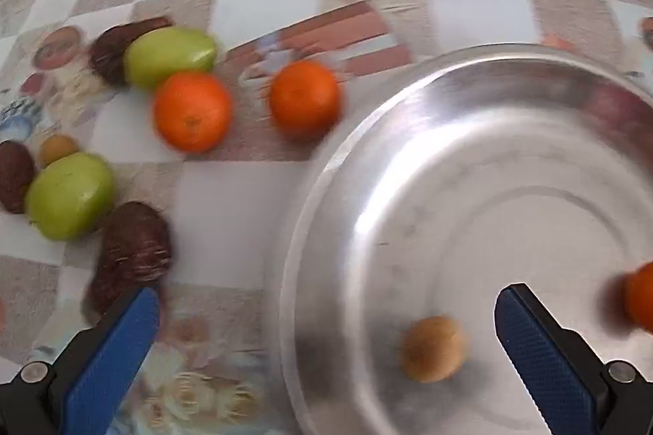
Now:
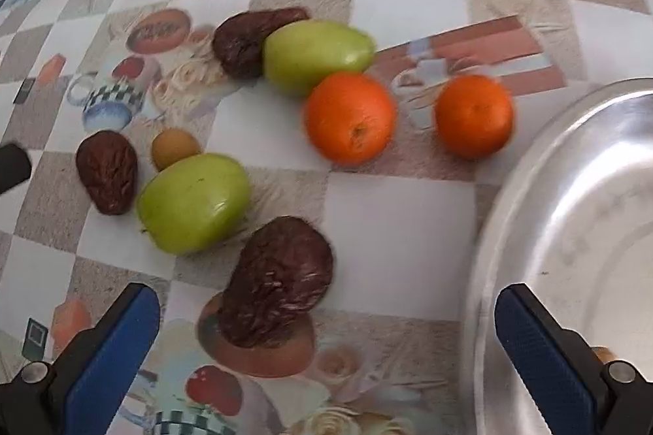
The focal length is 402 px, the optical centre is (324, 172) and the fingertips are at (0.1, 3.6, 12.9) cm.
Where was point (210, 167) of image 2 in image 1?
[76, 164]
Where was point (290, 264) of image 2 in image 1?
[131, 241]
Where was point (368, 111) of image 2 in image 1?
[201, 103]
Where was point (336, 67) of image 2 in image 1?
[182, 68]
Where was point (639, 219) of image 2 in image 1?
[494, 187]
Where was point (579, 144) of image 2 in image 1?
[405, 116]
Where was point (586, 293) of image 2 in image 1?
[430, 263]
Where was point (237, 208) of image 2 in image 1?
[103, 197]
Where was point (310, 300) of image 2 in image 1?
[154, 273]
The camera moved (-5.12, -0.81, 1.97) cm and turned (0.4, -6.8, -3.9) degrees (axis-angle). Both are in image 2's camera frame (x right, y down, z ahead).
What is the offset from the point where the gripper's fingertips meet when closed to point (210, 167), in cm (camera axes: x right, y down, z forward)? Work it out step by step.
Same point in image 1: (76, 164)
Lens distortion: too large to triangulate
Estimated depth ≈ 15.9 cm
Right of the camera = (x - centre x) · depth / focal length = (210 - 324) · 15.9 / 402 = -4.5 cm
Down from the camera = (y - centre y) · depth / focal length = (167 - 172) · 15.9 / 402 = -0.2 cm
Offset = (right, down, depth) - fingertips = (-4.5, -0.2, 15.9) - (0.1, 3.6, 12.9) = (-4.6, -3.8, 3.0) cm
Is that point where the fingertips would close? no
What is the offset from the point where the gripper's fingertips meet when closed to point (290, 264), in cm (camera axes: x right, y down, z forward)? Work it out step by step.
Same point in image 1: (131, 241)
Lens distortion: too large to triangulate
Estimated depth ≈ 14.0 cm
Right of the camera = (x - centre x) · depth / focal length = (290 - 324) · 14.0 / 402 = -1.2 cm
Down from the camera = (y - centre y) · depth / focal length = (264 - 172) · 14.0 / 402 = 3.2 cm
Offset = (right, down, depth) - fingertips = (-1.2, 3.2, 14.0) - (0.1, 3.6, 12.9) = (-1.3, -0.4, 1.1) cm
Is that point where the fingertips would close? maybe
